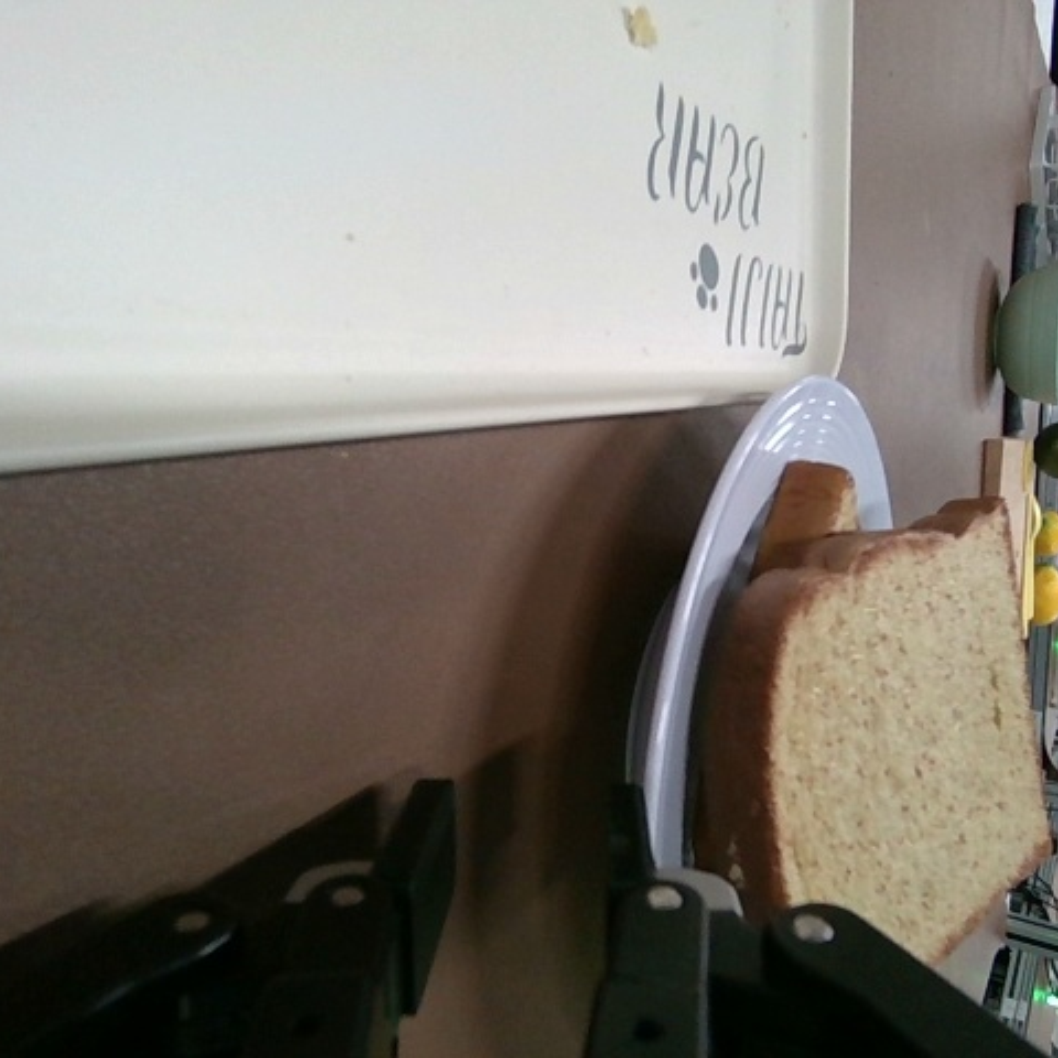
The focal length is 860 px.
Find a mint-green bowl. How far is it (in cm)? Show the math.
Pixel: (1032, 318)
Edges: (1028, 398), (1036, 269)
Span in pixels = √((1036 − 1028)² + (398 − 269)²) = 129 px
True span ≈ 11.9 cm
Depth = focal length × true span / span in pixels = 860 × 11.9 / 129 = 79.3 cm
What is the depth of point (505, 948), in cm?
18.8
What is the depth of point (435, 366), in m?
0.157
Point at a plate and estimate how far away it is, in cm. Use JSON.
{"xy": [812, 419], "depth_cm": 24.7}
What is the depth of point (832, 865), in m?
0.187
